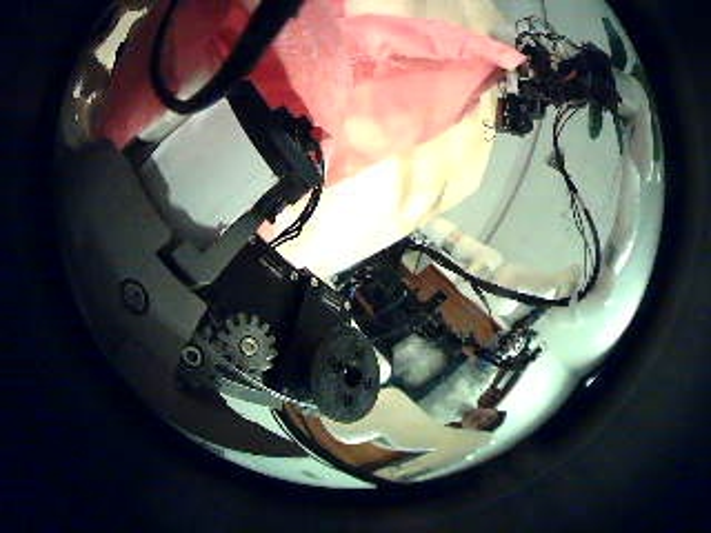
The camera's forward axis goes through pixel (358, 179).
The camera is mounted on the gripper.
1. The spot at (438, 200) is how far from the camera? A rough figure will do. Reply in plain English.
Close to 0.51 metres.
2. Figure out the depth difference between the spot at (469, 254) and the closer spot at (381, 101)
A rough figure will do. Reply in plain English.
My estimate is 0.22 metres.
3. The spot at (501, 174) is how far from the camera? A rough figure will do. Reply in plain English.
Its depth is about 0.94 metres.
